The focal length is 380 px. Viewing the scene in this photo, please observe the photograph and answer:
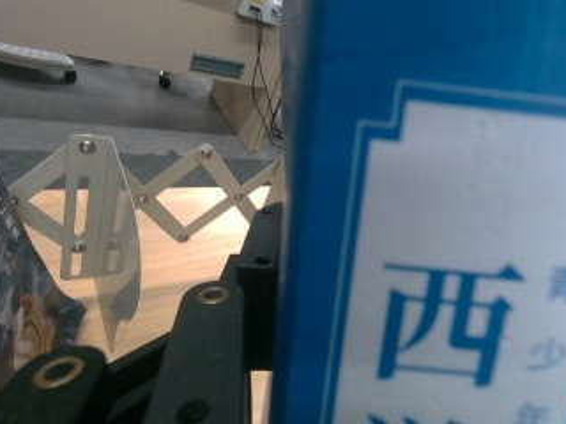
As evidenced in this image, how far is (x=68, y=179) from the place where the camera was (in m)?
0.257

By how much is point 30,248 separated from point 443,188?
281 millimetres

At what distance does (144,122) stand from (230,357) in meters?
1.864

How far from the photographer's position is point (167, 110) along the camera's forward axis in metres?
1.946

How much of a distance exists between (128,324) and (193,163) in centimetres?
14.6

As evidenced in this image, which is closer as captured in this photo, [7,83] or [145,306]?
[145,306]

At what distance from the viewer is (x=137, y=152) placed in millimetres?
1571

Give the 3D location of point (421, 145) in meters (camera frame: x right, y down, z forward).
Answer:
(0.017, -0.008, 0.045)

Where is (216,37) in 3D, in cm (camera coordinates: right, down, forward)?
(-25.0, -66.3, 146.8)

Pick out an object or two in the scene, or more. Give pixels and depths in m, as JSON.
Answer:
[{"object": "white title label", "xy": [497, 292], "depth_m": 0.049}]

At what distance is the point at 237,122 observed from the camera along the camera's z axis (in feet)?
6.548

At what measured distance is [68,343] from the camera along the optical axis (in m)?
0.286

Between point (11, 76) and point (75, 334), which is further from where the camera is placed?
point (11, 76)

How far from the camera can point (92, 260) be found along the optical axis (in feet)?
1.011

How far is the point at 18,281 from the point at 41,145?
1386 mm

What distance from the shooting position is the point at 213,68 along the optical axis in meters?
1.553

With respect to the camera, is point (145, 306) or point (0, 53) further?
point (0, 53)

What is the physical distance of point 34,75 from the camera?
1.742m
